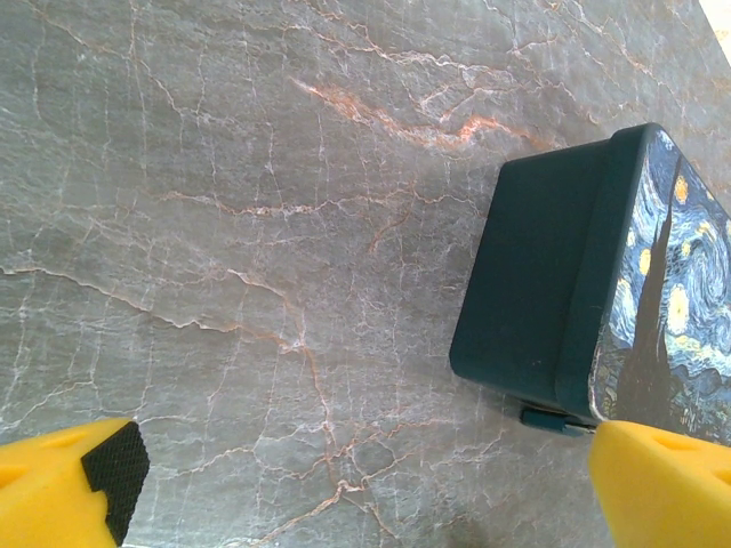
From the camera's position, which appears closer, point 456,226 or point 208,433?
point 208,433

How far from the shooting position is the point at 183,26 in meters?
0.151

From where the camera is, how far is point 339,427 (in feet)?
0.621

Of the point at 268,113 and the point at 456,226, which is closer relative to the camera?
the point at 268,113

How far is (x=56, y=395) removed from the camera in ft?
0.434

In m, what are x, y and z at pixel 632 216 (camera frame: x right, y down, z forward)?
(0.109, -0.024, 0.178)

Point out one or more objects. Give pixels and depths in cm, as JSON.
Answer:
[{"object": "tin", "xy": [548, 287], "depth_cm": 19.3}]

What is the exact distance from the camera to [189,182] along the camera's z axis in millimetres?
153

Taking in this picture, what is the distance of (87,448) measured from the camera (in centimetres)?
7.7

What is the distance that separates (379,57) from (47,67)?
0.415 ft

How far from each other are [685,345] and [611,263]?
7.7cm

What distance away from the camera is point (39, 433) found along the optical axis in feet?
0.427

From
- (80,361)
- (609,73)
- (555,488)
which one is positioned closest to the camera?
(80,361)

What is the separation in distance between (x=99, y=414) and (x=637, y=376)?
0.201 m

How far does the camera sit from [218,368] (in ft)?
0.525

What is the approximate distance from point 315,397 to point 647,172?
0.165 m

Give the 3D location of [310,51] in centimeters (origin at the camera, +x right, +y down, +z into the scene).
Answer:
(-2.0, -8.9, 17.9)

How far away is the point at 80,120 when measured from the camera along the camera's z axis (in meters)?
0.135
